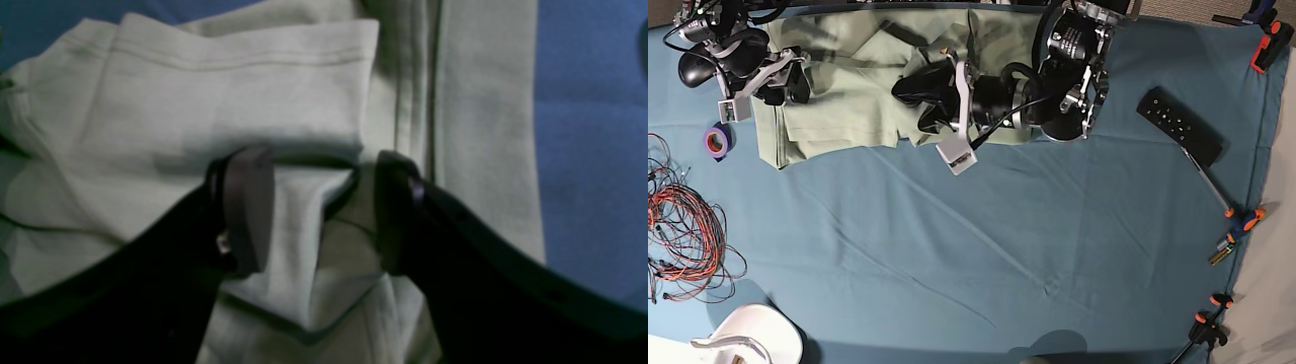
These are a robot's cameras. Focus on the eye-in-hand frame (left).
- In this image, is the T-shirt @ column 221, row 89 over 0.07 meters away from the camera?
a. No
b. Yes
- b. Yes
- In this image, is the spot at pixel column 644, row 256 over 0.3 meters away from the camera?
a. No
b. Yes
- a. No
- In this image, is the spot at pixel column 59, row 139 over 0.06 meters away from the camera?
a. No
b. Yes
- b. Yes
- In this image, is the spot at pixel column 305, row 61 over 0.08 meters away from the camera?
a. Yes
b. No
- a. Yes
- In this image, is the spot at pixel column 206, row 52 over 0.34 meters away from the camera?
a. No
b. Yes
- a. No
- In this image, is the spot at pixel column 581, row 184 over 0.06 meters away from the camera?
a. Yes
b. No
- a. Yes
